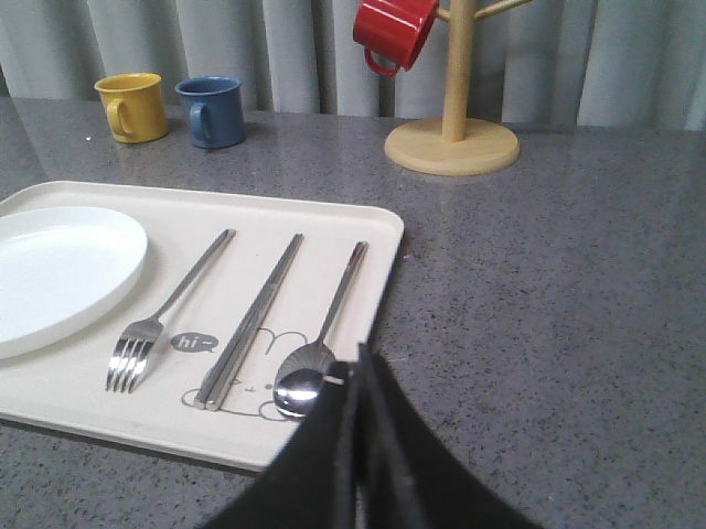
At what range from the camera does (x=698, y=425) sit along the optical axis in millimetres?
287

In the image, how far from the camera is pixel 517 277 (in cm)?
40.4

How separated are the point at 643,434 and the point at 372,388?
9.79 inches

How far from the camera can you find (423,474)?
2.83 inches

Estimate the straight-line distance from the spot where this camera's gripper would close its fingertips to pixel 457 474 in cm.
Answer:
4.6

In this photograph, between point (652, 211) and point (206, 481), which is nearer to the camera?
point (206, 481)

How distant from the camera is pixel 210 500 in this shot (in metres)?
0.261

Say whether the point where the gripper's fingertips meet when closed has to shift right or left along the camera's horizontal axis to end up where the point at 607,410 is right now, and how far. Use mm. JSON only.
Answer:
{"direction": "right", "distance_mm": 137}

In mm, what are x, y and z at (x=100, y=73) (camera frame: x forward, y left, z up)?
(829, 376, 270)

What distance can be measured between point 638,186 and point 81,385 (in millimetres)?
497

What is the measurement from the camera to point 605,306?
14.63 inches

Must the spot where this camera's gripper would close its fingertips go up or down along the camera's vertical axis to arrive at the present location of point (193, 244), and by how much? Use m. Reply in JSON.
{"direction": "up", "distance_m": 0.038}

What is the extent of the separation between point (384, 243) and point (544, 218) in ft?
0.480

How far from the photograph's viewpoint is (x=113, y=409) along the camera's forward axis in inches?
12.18

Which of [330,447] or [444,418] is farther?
[444,418]

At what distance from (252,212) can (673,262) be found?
1.140 ft

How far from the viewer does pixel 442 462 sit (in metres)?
0.075

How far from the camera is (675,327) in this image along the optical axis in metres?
0.352

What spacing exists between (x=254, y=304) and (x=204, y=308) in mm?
36

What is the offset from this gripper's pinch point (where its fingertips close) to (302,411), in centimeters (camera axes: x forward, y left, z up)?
(18.5, 2.9, -5.7)

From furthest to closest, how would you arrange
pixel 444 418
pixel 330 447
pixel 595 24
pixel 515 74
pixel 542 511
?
pixel 515 74 → pixel 595 24 → pixel 444 418 → pixel 542 511 → pixel 330 447

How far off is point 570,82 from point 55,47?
71.7cm

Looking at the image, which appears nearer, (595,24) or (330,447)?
(330,447)

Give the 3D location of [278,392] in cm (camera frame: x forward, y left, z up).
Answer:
(31.0, 4.0, -8.0)

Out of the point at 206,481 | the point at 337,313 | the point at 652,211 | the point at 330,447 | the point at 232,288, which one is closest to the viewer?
the point at 330,447

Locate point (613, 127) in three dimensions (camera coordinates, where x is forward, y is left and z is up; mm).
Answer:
(657, -317, 149)

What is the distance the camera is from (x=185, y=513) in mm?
257
